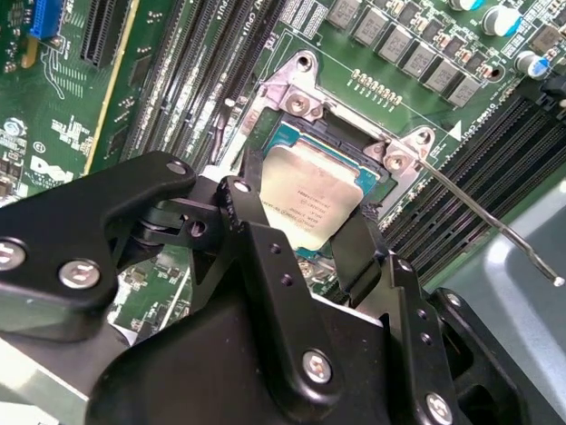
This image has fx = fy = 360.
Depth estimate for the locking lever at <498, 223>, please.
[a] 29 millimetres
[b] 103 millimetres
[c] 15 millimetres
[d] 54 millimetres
[b]
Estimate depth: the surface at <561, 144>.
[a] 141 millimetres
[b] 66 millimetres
[a]
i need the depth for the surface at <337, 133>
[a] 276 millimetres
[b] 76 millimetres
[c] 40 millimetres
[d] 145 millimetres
[d]
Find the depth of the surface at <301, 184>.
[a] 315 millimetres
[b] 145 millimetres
[b]
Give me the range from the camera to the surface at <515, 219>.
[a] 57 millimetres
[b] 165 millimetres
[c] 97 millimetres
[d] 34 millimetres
[b]
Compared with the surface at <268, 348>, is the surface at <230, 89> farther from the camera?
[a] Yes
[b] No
[a]
